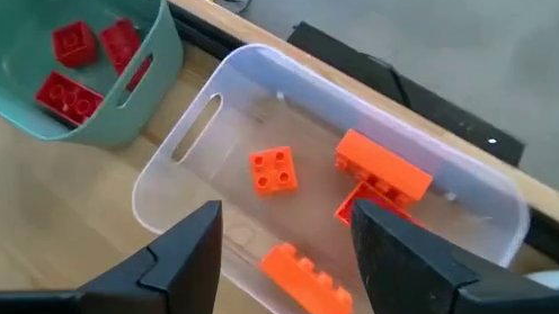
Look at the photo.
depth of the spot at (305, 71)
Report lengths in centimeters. 23.6 centimeters
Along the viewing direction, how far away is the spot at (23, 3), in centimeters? 34.1 centimeters
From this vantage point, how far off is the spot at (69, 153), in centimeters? 32.8 centimeters
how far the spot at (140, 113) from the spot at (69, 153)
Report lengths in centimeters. 9.1 centimeters
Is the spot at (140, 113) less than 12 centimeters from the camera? no
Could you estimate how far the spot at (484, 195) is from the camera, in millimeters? 230 millimeters
